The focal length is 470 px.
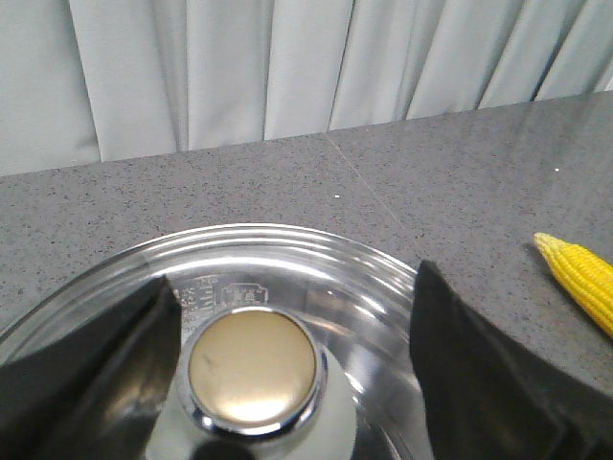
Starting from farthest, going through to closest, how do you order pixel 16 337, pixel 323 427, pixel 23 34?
pixel 23 34
pixel 16 337
pixel 323 427

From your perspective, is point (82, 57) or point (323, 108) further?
point (323, 108)

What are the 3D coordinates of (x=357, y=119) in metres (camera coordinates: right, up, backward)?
(0.068, 0.121, -0.638)

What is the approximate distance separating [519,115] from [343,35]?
35.0cm

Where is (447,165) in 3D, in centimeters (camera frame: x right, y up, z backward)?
(17.8, 5.5, -59.7)

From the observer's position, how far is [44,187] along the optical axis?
1.545 ft

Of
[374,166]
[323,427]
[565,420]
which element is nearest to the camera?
[565,420]

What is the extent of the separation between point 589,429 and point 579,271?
1.385 ft

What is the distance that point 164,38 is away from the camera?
46.3 cm

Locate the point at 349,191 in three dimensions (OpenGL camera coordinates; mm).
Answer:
(47, 20, -532)

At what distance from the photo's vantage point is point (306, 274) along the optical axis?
0.260 meters

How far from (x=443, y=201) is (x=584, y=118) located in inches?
14.89

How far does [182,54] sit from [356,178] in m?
0.233

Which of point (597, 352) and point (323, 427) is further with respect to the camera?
point (597, 352)

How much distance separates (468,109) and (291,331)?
0.653 m

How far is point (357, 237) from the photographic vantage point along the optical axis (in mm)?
475

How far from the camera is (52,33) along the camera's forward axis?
1.347ft

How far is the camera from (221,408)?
0.435 feet

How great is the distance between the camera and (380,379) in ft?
0.840

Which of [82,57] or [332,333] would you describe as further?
[82,57]

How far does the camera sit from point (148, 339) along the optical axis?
3.58 inches

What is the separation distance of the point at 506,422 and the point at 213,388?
0.087 metres

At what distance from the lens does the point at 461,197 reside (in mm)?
550
